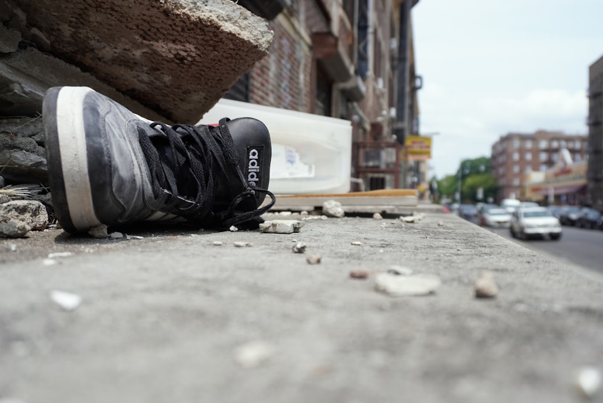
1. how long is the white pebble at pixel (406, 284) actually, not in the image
From one end to the other, the white pebble at pixel (406, 284) is roughly 3.2 cm.
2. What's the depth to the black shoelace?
The z-distance from the camera to the black shoelace is 44.8 cm.
